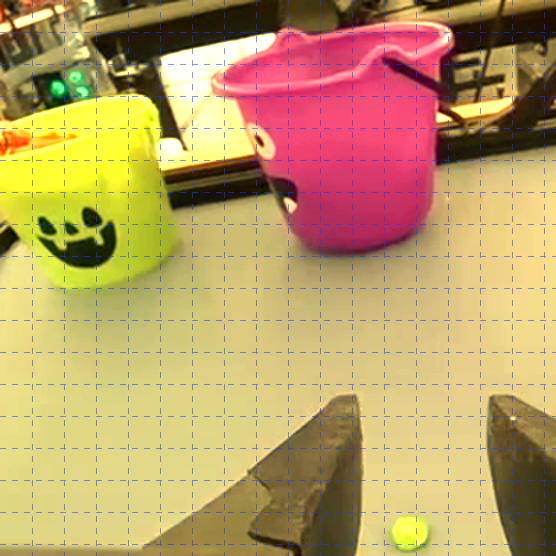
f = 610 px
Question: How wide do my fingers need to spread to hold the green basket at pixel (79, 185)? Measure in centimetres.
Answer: about 12.0 centimetres

